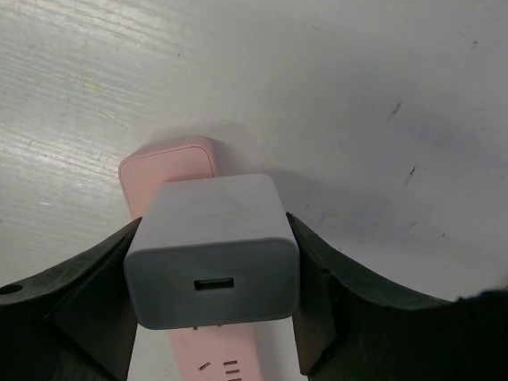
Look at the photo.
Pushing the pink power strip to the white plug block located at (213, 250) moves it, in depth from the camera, closer
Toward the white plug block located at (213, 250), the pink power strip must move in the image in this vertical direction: down.
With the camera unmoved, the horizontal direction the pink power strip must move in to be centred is right.
